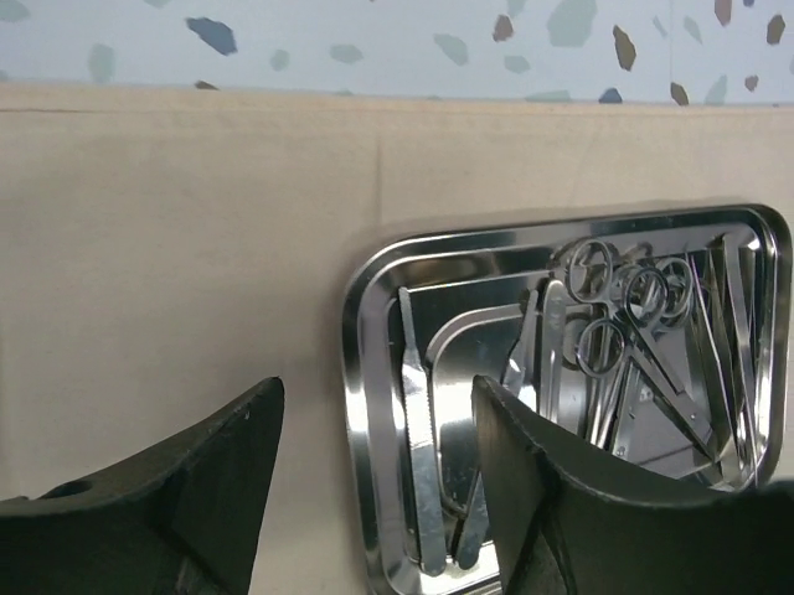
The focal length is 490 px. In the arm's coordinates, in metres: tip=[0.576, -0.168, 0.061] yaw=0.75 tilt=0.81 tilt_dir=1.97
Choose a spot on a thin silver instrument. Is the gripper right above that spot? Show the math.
Thin silver instrument: pixel (414, 377)
Going straight down, the gripper lands at: (351, 359)
Offset right in the picture: about 0.025 m
Offset up in the picture: about -0.010 m
Picture right, in the arm's axes = (cos(yaw), sin(yaw)) = (cos(0.75), sin(0.75)) = (0.732, 0.682)
Picture up, in the arm's axes = (-sin(yaw), cos(yaw)) = (-0.682, 0.732)
Move = offset right * picture right + offset up * picture up = 0.025 * (0.732, 0.682) + (-0.010) * (-0.682, 0.732) = (0.025, 0.010) m
Goal = tip + move = (0.576, -0.168) + (0.025, 0.010) = (0.601, -0.158) m
Length of the move = sqrt(0.025^2 + 0.010^2) = 0.027 m
Lined up (within 0.02 m)? 0.027 >= 0.02, so no
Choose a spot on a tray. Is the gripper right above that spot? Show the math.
Tray: pixel (464, 278)
Going straight down, the gripper lands at: (351, 359)
Offset right in the picture: about 0.046 m
Offset up in the picture: about 0.029 m
Picture right, in the arm's axes = (cos(yaw), sin(yaw)) = (cos(0.75), sin(0.75)) = (0.732, 0.682)
Picture up, in the arm's axes = (-sin(yaw), cos(yaw)) = (-0.682, 0.732)
Move = offset right * picture right + offset up * picture up = 0.046 * (0.732, 0.682) + 0.029 * (-0.682, 0.732) = (0.014, 0.053) m
Goal = tip + move = (0.576, -0.168) + (0.014, 0.053) = (0.590, -0.115) m
Length of the move = sqrt(0.014^2 + 0.053^2) = 0.055 m
Lined up (within 0.02 m)? 0.055 >= 0.02, so no
